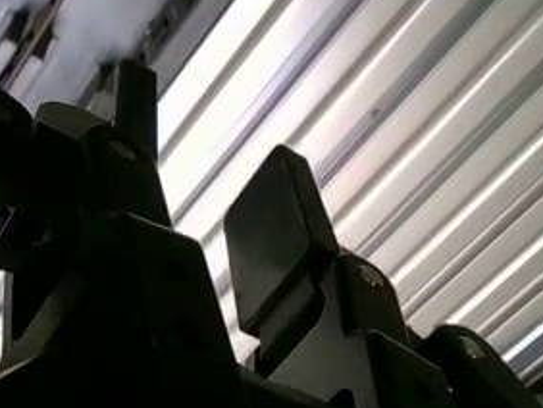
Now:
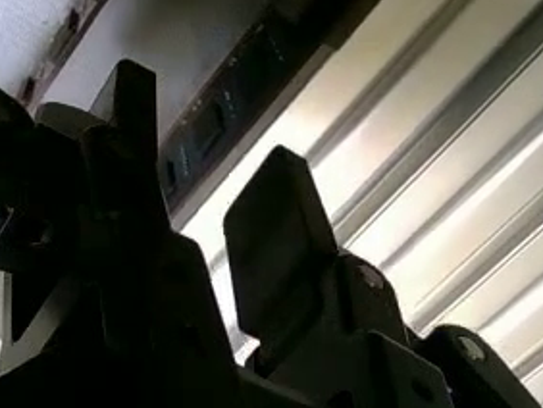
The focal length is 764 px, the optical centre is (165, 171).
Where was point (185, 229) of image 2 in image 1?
[177, 78]
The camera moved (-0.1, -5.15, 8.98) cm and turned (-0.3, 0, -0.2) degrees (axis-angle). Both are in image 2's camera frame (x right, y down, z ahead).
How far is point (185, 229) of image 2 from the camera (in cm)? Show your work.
Match in image 1: (177, 78)
Lens distortion: small
Without the rotation = (177, 78) rotated by (0.3, 0, 0.2) degrees = (177, 74)
Disparity in y = 74 - 229 = -155 px
Pixels from centre = 74 - 171 = -97 px
Depth = (focal length * move down - pixels from centre * move ahead) / disparity = (764 * (-5.15) - (-97) * 8.98) / (-155) = (-3934.6 - (-871.06)) / (-155) = -3063.54 / (-155) = 19.8 cm
